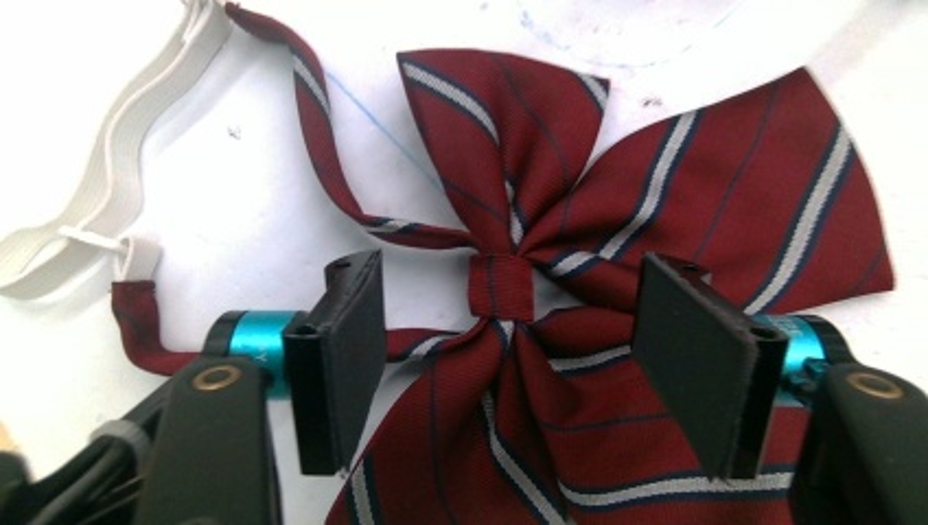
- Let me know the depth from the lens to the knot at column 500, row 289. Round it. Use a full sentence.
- Relative to the camera, the knot at column 500, row 289 sits at a depth of 11 centimeters.
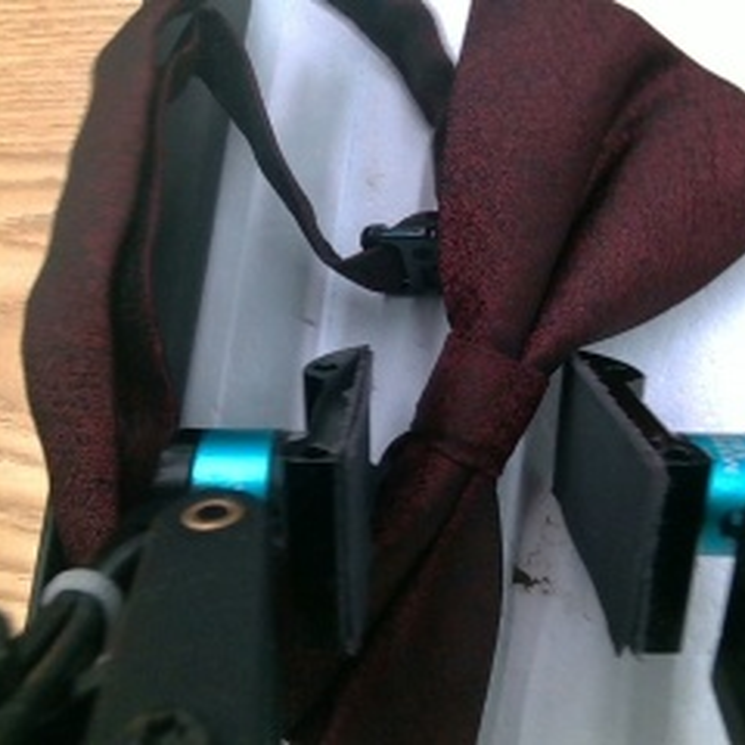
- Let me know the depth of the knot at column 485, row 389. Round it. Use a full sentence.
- Relative to the camera, the knot at column 485, row 389 sits at a depth of 9 centimeters.
